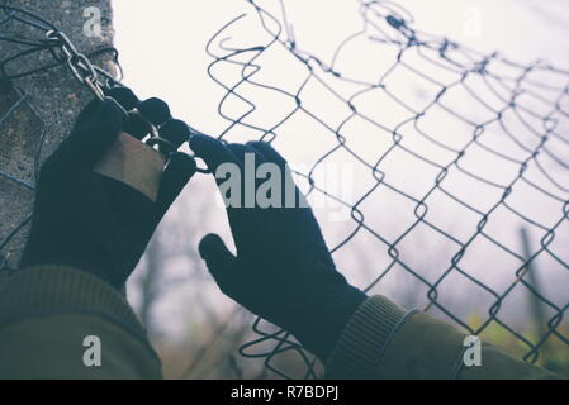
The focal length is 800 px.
What's the actual width across the black glove located at (279, 257)? Round it. Reply in plain English.
Just about 10 centimetres.
The black glove located at (279, 257) is how far from the camera? Round it. Reply in plain English.
It's roughly 73 centimetres from the lens.
Tell me the distance from the camera to the green jacket sleeve located at (415, 349). Round it. Reply in plain English.
Roughly 67 centimetres from the viewpoint.
Estimate depth: the ribbed cuff located at (365, 339). Round it. Reply in plain English.
Looks like 67 centimetres.
